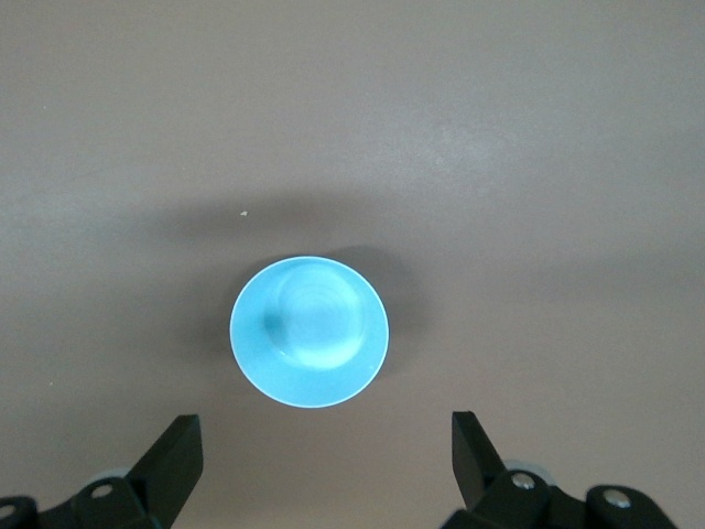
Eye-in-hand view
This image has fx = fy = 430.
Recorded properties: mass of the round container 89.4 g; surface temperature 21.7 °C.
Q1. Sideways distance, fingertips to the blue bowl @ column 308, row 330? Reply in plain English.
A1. 1.1 inches left, more or less.

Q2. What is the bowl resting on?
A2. The bowl is resting on a plain, greyish surface.

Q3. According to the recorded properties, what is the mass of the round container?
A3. The recorded mass of the round container is 89.4 g.

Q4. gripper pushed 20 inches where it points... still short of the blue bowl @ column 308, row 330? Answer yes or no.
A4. no

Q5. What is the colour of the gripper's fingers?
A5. The gripper's fingers are black.

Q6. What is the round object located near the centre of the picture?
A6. The round object near the centre of the picture is a light blue bowl.

